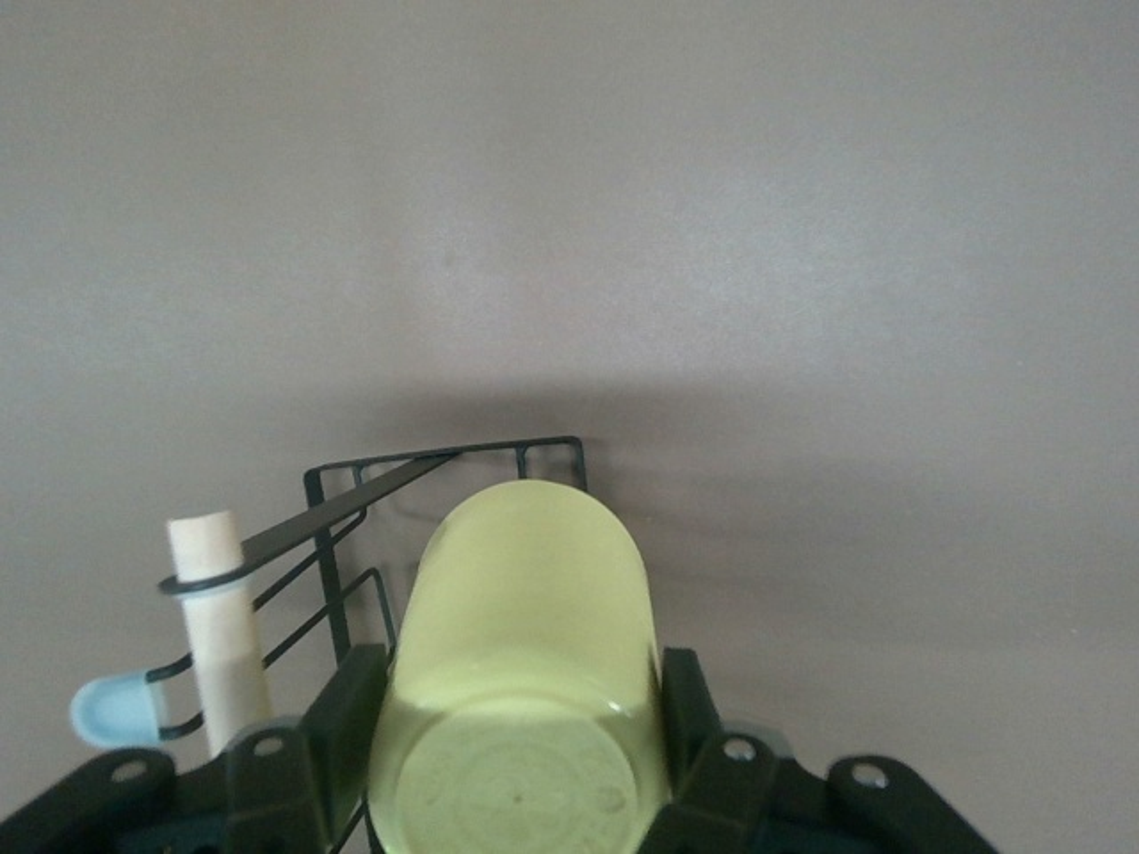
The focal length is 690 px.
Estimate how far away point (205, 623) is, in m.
0.147
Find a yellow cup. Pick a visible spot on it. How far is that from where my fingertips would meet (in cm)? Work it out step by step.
Where the fingertips would meet: pixel (528, 680), depth: about 16.4 cm
Yellow cup: pixel (520, 742), depth: about 12.2 cm
Forward = object depth - fingertip depth = 12.2 - 16.4 = -4.2 cm
Right of the fingertips: about 0.1 cm
Down from the fingertips: about -0.4 cm
Total distance = sqrt(forward^2 + right^2 + down^2) = sqrt((-4.2)^2 + 0.1^2 + (-0.4)^2) = 4.2 cm
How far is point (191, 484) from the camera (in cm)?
33.8
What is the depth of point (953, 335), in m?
0.284
